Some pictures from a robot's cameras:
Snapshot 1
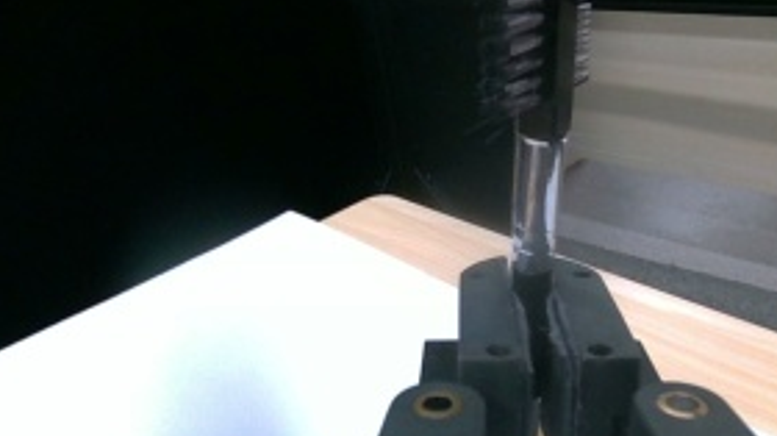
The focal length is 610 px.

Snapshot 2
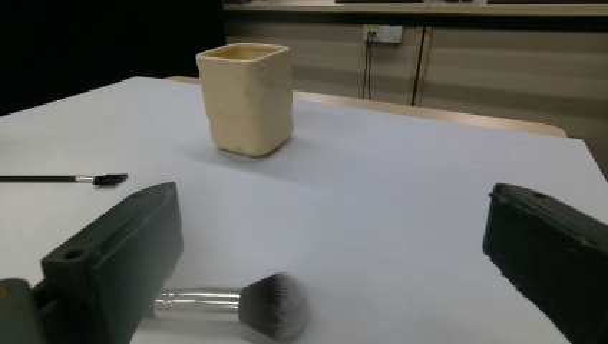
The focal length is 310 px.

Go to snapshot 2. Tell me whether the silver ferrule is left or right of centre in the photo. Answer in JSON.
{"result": "left"}
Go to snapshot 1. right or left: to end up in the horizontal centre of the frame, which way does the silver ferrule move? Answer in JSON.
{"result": "left"}
